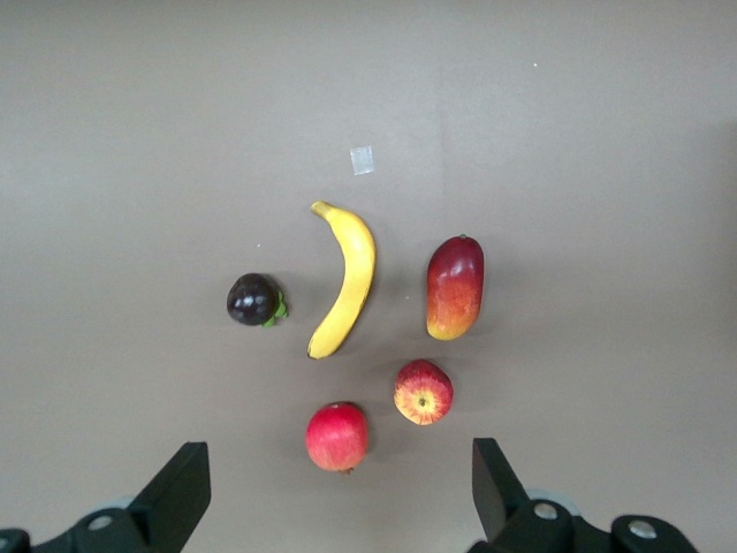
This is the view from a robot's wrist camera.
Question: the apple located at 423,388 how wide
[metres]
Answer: 0.071 m

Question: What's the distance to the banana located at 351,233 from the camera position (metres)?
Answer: 0.503 m

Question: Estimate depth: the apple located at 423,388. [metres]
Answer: 0.506 m

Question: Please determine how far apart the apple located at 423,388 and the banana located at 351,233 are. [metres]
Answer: 0.193 m

